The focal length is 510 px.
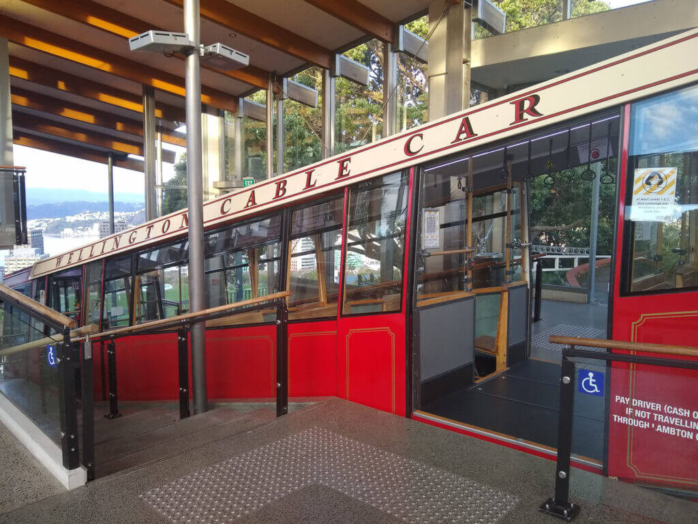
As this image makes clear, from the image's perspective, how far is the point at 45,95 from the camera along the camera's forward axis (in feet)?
42.0

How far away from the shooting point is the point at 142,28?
823 centimetres

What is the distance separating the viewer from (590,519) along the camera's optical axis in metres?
2.18

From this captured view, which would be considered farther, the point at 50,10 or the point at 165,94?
the point at 165,94

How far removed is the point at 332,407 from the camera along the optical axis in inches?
148

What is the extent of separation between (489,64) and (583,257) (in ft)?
13.6

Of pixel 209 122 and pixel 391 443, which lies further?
pixel 209 122

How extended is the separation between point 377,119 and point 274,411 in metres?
5.61

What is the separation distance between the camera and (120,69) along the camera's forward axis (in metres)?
9.77

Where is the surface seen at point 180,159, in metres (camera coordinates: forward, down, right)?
(11.90, -2.36, -3.90)

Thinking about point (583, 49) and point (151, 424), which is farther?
point (583, 49)

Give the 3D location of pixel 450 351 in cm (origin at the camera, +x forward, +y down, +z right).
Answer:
(404, 71, 80)

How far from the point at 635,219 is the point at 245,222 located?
367 centimetres

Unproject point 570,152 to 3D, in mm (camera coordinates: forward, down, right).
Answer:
(4508, -962, 1944)

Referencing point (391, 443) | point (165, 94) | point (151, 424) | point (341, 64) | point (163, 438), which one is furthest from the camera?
point (165, 94)

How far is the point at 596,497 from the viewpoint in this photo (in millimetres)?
2330

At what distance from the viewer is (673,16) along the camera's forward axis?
6.05 meters

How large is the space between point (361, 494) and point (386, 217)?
195 centimetres

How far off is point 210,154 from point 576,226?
26.2 feet

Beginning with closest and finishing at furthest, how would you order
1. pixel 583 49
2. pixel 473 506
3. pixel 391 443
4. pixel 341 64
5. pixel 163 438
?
pixel 473 506, pixel 391 443, pixel 163 438, pixel 583 49, pixel 341 64

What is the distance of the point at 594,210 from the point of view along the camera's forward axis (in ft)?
29.3

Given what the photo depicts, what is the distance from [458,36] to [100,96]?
844 cm

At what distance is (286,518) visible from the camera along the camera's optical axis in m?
2.27
